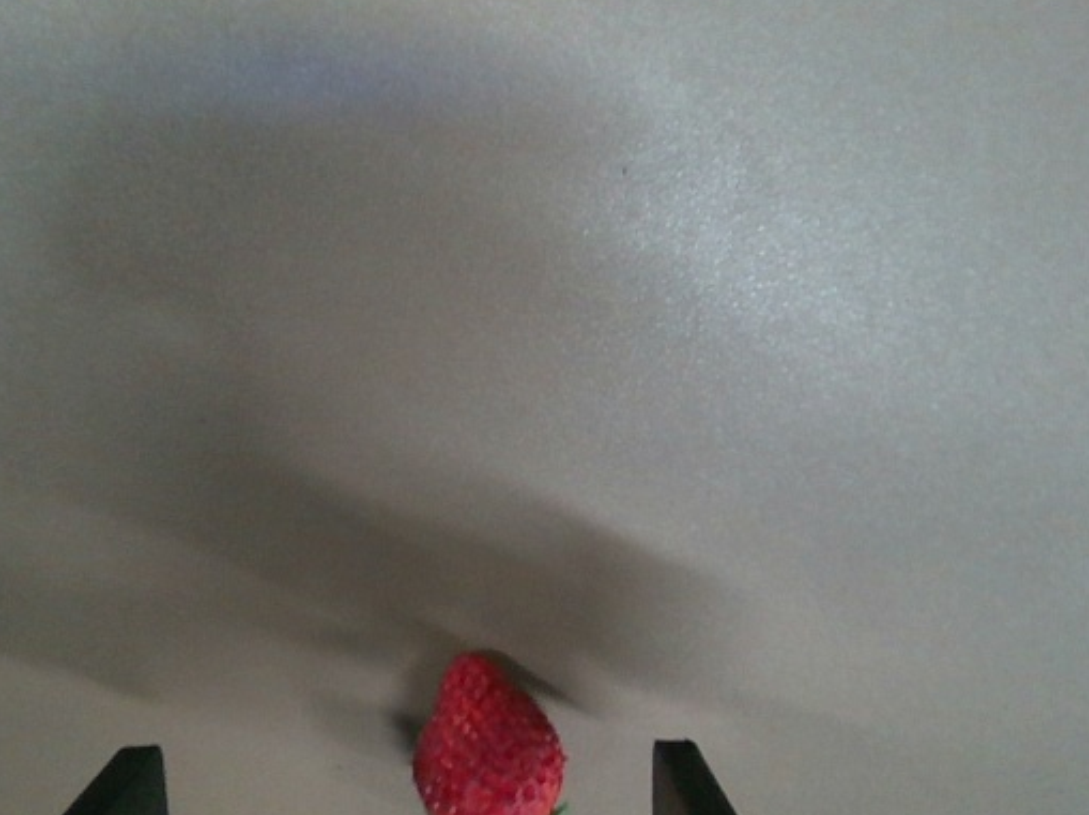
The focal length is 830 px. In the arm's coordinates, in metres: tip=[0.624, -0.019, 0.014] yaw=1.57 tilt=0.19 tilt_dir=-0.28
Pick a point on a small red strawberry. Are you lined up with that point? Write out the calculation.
Small red strawberry: at (491, 756)
Where the gripper would land: (413, 740)
Gap right in the image ≈ 0.016 m
Gap up in the image ≈ 0.001 m
Image right, in the arm's axes = (cos(yaw), sin(yaw)) = (cos(1.57), sin(1.57)) = (0.001, 1.000)
Image up, in the arm's axes = (-sin(yaw), cos(yaw)) = (-1.000, 0.001)
Move = gap right × image right + gap up × image up = 0.016 × (0.001, 1.000) + 0.001 × (-1.000, 0.001) = (-0.001, 0.016) m
New position = tip + move = (0.624, -0.019) + (-0.001, 0.016) = (0.623, -0.003) m
Length of the move = √((-0.001)² + 0.016²) = 0.016 m
Lined up (within 0.02 m)? 0.016 < 0.02, so yes
